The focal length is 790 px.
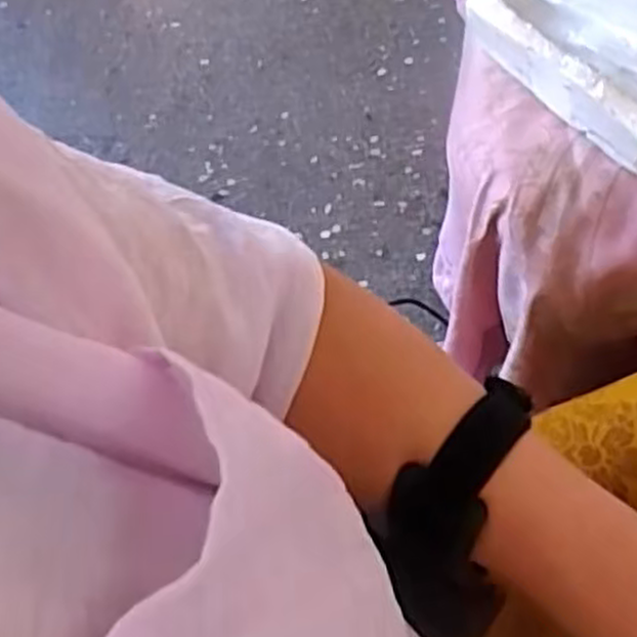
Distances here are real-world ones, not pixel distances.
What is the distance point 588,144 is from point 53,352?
0.428 m

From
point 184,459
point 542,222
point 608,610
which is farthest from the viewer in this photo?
point 542,222

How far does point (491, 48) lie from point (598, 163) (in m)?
0.137

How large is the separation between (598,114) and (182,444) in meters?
0.378

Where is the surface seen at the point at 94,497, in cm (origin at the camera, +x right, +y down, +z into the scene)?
(-5.2, 4.1, 20.9)

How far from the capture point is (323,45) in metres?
1.193

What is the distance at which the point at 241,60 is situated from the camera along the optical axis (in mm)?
1220

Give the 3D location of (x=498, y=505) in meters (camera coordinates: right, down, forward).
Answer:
(0.068, 0.067, 0.303)

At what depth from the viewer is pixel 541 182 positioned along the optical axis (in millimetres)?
506

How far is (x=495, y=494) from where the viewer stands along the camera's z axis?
304mm

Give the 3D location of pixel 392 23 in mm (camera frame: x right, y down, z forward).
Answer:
(119, -481, 1219)

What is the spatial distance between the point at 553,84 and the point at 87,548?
0.433m

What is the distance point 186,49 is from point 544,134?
87.0 centimetres

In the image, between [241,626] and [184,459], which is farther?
[184,459]

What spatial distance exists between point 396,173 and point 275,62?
0.286 metres

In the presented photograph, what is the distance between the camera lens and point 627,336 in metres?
0.579

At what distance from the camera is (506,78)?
1.857 feet

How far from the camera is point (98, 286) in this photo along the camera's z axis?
221 millimetres

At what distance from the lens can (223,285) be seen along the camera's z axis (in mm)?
282

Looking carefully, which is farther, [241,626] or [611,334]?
[611,334]

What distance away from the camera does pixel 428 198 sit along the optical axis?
1.024 m

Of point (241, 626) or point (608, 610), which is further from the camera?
point (608, 610)

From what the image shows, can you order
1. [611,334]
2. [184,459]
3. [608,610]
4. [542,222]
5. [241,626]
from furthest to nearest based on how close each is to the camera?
[611,334], [542,222], [608,610], [184,459], [241,626]
